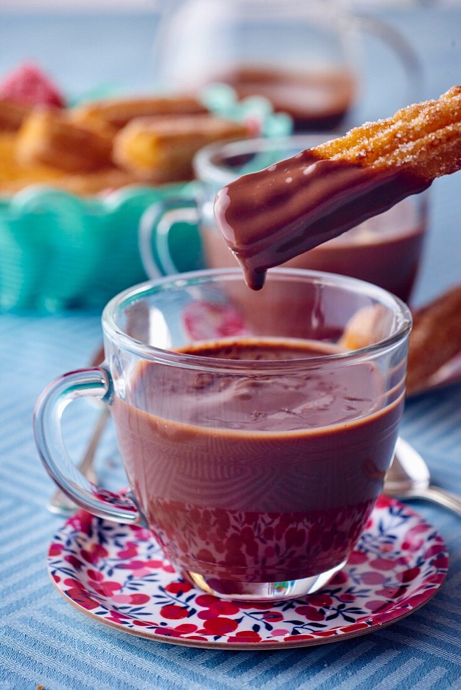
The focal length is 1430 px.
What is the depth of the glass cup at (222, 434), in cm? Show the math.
Endpoints: (32, 430), (398, 430)
True span: about 9.1 cm
Span in pixels = 398 - 32 = 366 px
Distance = focal length * true span / span in pixels = 1430 * 9.1 / 366 = 35.6 cm
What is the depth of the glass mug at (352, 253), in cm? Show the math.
Endpoints: (144, 212), (425, 237)
True span: about 10.5 cm
Span in pixels = sqrt((425 - 144)^2 + (237 - 212)^2) = 282 px
Distance = focal length * true span / span in pixels = 1430 * 10.5 / 282 = 53.2 cm
